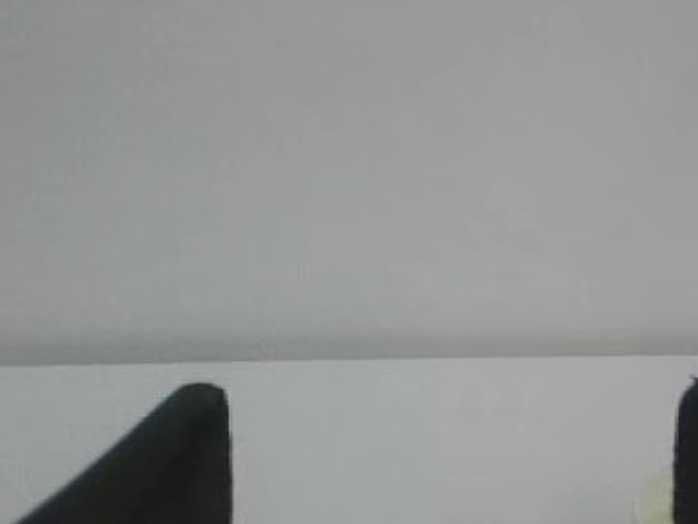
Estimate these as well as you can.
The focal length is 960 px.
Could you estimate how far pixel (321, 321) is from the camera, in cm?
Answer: 66.3
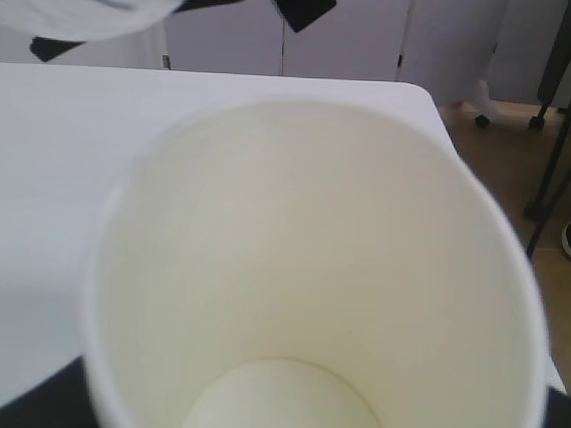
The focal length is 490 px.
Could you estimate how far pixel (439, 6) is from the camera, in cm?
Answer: 157.3
